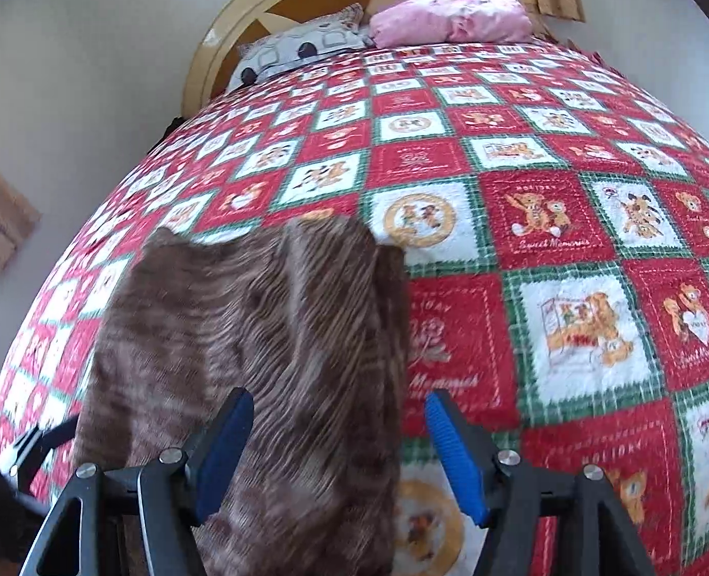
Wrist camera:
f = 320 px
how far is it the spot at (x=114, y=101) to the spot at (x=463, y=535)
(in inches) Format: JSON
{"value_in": 93.0}
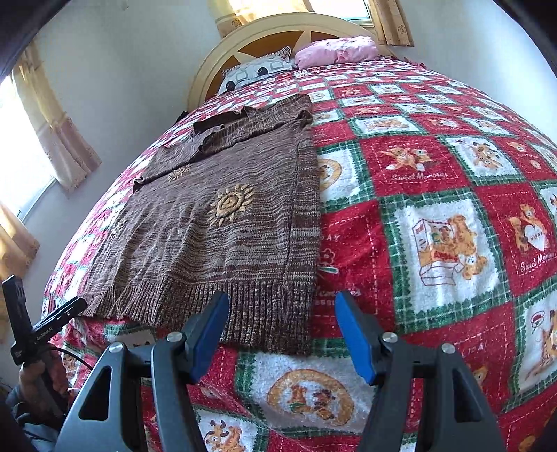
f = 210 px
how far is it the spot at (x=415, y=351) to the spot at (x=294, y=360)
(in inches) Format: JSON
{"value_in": 2.7}
